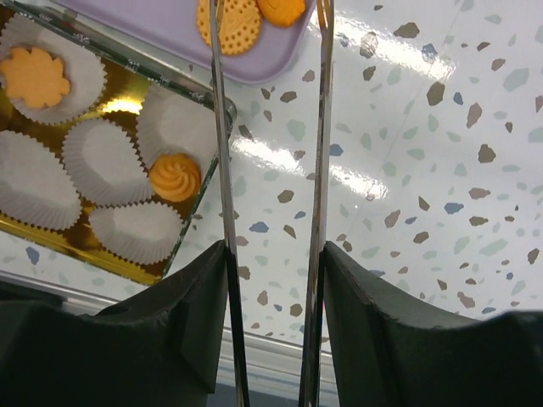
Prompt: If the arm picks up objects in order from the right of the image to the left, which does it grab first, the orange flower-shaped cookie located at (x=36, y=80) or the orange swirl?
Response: The orange swirl

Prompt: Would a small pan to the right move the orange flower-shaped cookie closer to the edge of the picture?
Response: Yes

